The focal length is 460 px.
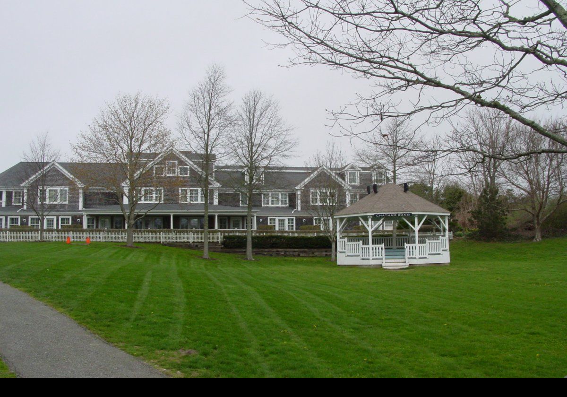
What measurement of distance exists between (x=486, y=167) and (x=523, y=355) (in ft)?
18.1

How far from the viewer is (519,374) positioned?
668 centimetres

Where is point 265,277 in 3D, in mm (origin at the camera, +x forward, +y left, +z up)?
(19578, 759, -3368)

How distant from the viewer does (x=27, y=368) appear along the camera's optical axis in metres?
6.17

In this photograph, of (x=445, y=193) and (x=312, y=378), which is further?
(x=445, y=193)

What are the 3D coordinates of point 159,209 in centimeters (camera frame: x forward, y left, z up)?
(4112, 1111, -100)

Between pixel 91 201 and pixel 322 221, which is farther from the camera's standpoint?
pixel 91 201

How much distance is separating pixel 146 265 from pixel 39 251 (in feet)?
28.9

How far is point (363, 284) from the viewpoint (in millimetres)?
17750

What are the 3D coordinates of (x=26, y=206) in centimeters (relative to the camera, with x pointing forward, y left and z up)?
(4344, 2444, -74)

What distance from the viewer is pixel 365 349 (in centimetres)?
797

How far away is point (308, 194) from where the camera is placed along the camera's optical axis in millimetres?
47000

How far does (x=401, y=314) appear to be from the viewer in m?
11.2

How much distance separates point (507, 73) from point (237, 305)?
7.74 m

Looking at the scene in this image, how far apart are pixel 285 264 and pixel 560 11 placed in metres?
23.3

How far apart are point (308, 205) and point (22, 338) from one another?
1294 inches

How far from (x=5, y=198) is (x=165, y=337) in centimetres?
4467

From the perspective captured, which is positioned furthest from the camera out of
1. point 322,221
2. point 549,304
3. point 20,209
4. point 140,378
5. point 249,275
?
point 20,209

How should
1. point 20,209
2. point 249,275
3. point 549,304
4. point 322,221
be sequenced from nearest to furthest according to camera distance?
1. point 549,304
2. point 249,275
3. point 322,221
4. point 20,209

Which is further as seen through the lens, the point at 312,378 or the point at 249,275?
the point at 249,275

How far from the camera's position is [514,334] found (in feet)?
30.0

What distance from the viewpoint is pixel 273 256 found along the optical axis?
34.8 metres

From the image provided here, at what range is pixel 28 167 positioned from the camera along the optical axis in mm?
41156
